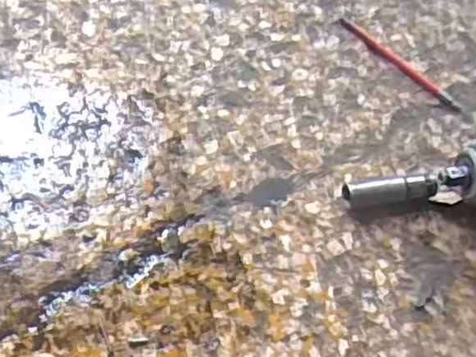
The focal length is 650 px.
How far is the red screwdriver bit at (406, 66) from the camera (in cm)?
63.8
